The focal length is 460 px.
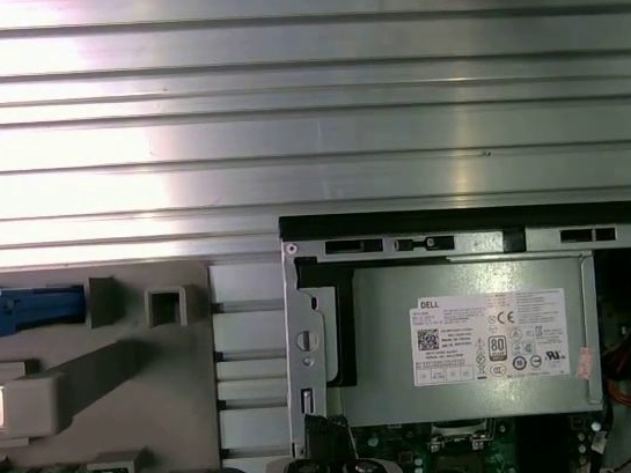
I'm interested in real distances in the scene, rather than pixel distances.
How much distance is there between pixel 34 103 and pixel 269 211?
21.6 cm

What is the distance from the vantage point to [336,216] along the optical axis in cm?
21.0

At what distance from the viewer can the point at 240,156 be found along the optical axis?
38.2 cm

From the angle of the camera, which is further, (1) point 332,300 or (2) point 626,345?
(2) point 626,345

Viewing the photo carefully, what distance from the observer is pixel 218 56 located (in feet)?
1.269

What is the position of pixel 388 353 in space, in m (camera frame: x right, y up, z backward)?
(0.035, -0.056, -0.218)

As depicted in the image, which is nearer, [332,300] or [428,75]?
[332,300]

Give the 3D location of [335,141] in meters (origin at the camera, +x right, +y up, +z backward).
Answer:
(0.016, 0.079, -0.388)

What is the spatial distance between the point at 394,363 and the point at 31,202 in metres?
0.324

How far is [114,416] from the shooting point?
0.353 metres

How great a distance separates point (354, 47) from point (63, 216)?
282 millimetres

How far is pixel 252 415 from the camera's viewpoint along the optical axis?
365 millimetres

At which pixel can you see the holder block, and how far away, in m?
(31, 405), 0.219 m

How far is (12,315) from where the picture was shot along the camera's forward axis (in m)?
0.240

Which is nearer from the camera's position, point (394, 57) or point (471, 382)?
point (471, 382)

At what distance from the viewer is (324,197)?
0.383m

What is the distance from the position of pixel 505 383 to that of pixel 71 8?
429mm

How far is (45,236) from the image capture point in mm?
368
